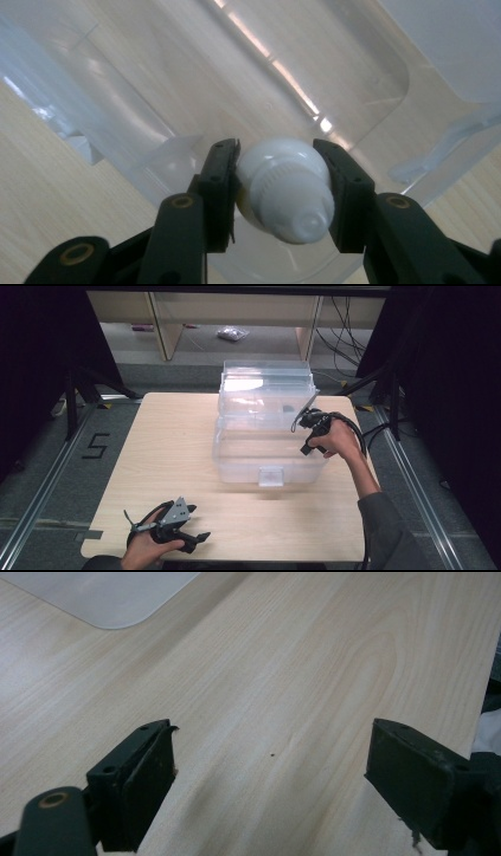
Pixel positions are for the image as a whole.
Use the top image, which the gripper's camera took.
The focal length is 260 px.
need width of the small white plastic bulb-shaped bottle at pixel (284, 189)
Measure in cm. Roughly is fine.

Approximately 3 cm

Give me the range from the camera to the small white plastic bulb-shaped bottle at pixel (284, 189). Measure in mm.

Approximately 71 mm

